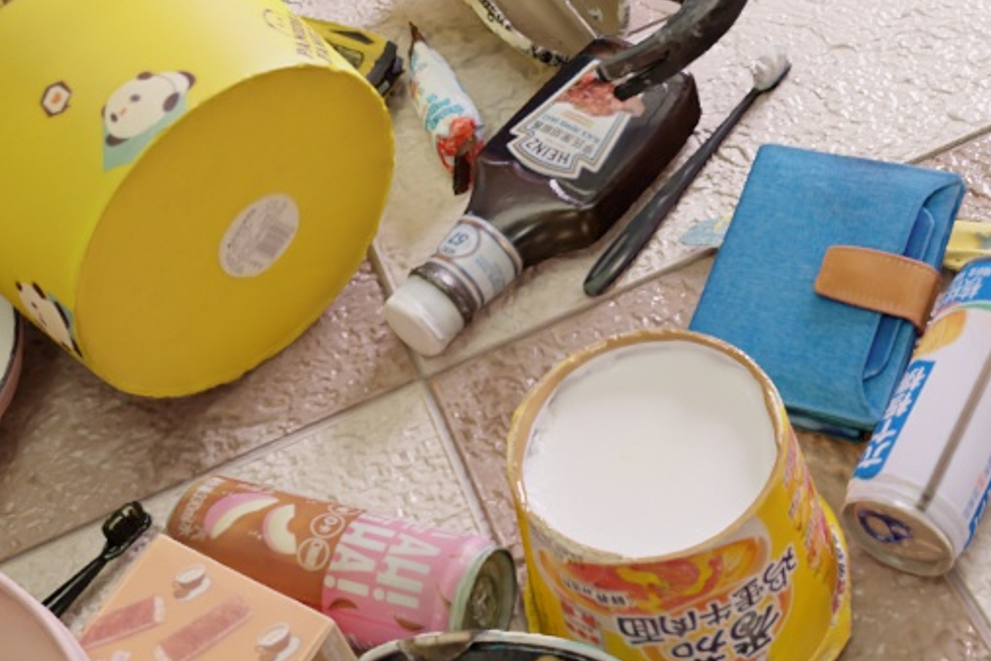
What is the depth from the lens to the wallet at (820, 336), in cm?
81.1
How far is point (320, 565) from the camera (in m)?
0.73
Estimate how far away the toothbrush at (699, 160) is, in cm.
90.2
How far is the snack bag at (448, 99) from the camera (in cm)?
95.0
